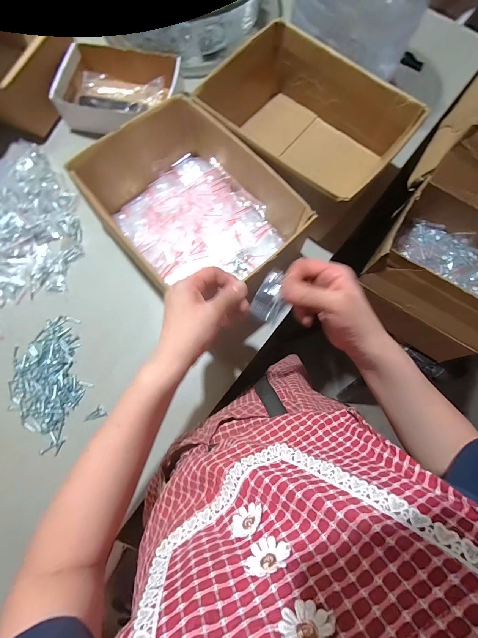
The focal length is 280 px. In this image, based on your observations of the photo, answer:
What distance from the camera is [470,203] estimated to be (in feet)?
1.943

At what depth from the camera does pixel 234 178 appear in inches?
20.55

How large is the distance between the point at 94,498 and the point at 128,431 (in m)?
0.066

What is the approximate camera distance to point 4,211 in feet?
1.700

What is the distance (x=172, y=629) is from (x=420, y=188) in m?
0.760

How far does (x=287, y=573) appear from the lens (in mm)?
170

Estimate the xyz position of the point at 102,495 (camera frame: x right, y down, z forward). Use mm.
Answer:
(-131, 169, 268)

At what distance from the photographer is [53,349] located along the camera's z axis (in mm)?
486

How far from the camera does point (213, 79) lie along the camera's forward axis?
0.479m

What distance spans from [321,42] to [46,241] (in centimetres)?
62.1

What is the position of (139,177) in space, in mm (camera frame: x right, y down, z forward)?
(-191, -271, 532)

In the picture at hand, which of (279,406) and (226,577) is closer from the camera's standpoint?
(226,577)

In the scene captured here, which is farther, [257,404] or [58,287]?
[58,287]

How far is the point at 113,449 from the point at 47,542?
0.300ft

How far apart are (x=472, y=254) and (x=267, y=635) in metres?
0.809

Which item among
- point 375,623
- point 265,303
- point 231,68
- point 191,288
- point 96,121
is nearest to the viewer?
point 375,623

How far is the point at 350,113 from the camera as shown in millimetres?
533

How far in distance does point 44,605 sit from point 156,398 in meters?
0.182

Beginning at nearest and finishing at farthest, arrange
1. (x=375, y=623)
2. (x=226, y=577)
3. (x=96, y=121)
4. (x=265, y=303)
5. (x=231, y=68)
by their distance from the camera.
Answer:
1. (x=375, y=623)
2. (x=226, y=577)
3. (x=265, y=303)
4. (x=231, y=68)
5. (x=96, y=121)

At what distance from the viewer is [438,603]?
0.138 meters

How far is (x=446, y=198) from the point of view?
2.040 ft

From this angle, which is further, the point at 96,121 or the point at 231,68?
the point at 96,121

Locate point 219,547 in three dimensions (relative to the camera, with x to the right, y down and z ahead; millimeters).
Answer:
(-14, 164, 200)
